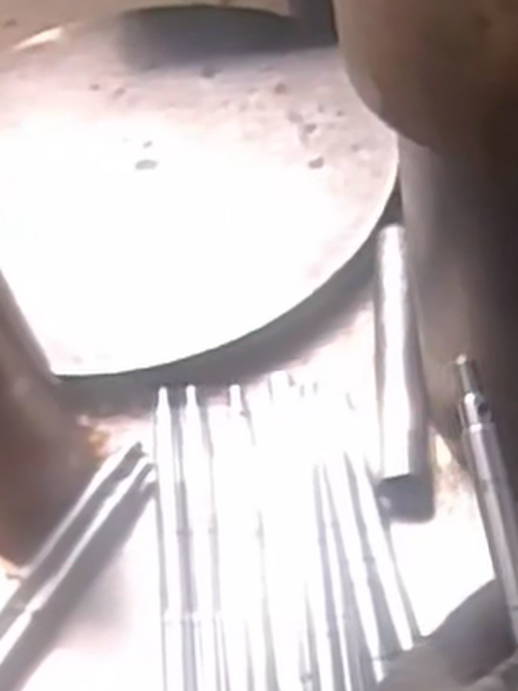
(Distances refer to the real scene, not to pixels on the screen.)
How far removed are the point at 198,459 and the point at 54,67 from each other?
272mm

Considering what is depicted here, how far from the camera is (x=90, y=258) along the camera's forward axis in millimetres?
576

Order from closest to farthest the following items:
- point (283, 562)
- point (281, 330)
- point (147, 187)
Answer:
1. point (283, 562)
2. point (281, 330)
3. point (147, 187)

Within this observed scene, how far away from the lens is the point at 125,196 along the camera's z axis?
0.597 m

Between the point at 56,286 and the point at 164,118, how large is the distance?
0.119 m

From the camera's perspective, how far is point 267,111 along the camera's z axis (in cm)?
61.9

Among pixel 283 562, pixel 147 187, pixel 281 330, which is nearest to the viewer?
pixel 283 562

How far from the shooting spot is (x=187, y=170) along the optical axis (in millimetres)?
604

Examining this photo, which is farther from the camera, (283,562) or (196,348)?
(196,348)

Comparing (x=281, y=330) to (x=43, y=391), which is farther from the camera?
(x=281, y=330)

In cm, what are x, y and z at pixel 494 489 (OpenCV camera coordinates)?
(7.1, 4.3, 35.7)

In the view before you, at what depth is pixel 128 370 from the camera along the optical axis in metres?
0.541

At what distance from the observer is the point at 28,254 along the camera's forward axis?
58.0cm

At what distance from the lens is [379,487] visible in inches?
18.67

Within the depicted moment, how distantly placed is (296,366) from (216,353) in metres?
0.036

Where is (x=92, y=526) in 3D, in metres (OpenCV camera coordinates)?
(-0.066, 0.073, 0.492)

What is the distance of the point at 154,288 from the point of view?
0.562 metres

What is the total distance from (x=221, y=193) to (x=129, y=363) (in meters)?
0.104

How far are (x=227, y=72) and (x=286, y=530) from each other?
0.905 feet

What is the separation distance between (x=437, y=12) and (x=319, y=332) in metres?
0.254

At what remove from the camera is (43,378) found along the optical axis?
47.6 cm

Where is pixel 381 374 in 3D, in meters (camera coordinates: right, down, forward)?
(0.052, 0.012, 0.505)
